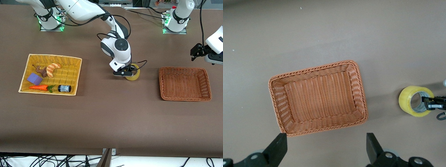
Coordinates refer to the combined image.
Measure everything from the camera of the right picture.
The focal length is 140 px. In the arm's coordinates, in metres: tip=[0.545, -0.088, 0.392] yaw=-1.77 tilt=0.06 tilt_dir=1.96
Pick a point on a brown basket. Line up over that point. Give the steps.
Brown basket: pixel (275, 104)
Spot straight below the gripper: (337, 88)
Gap right in the image ≈ -0.232 m
Gap up in the image ≈ -0.048 m
Image right, in the arm's axes = (cos(yaw), sin(yaw)) = (cos(-1.77), sin(-1.77)) = (-0.198, -0.980)
Image up, in the arm's axes = (-sin(yaw), cos(yaw)) = (0.980, -0.198)
Move = gap right × image right + gap up × image up = -0.232 × (-0.198, -0.980) + (-0.048) × (0.980, -0.198) = (-0.001, 0.237) m
Goal = tip + move = (0.545, -0.088) + (-0.001, 0.237) = (0.544, 0.149) m
Length of the move = √((-0.001)² + 0.237²) = 0.237 m
Lined up before the move (within 0.02 m)? 0.237 ≥ 0.02, so no
